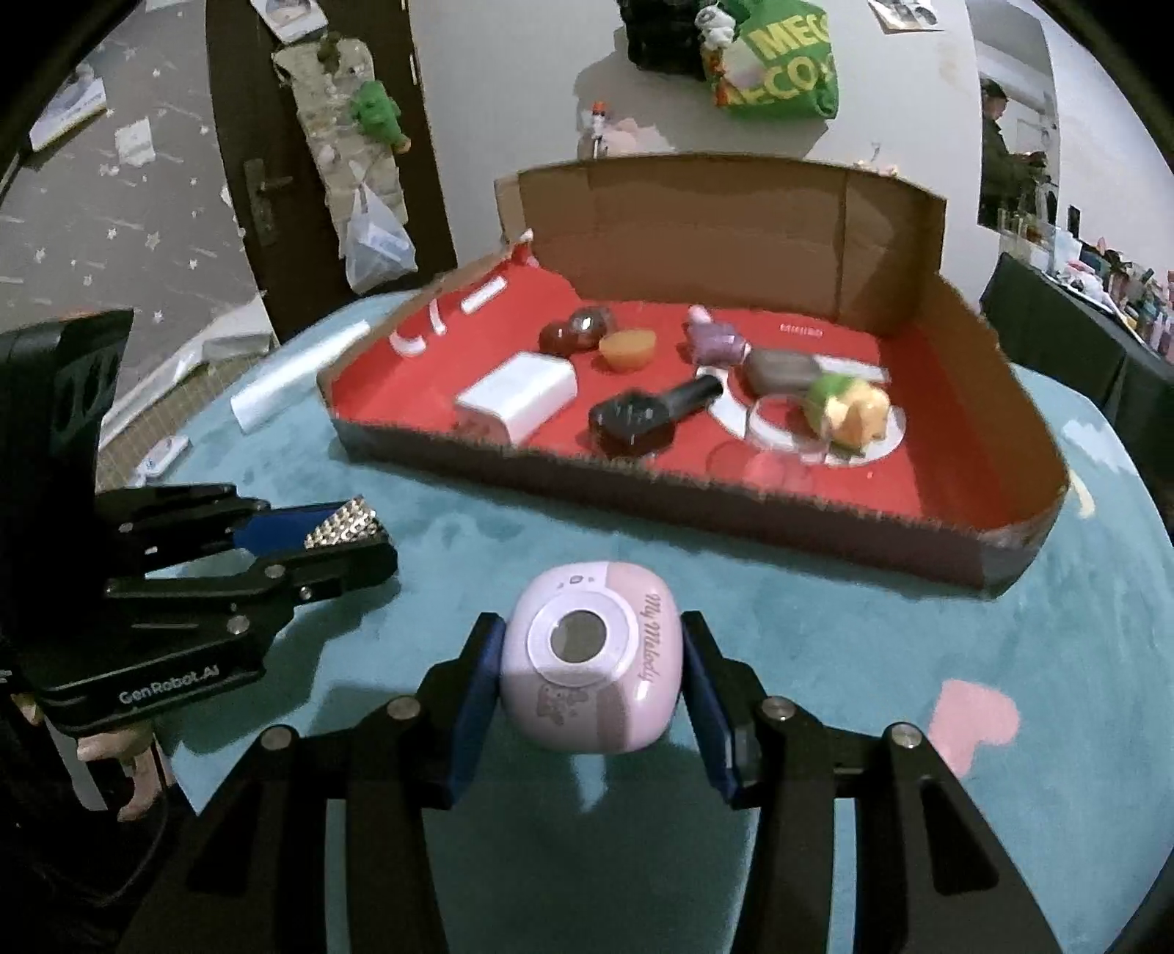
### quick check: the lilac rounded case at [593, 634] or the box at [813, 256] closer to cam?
lilac rounded case

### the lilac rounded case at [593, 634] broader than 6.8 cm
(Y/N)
N

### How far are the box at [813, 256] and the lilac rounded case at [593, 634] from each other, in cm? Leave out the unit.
34.2

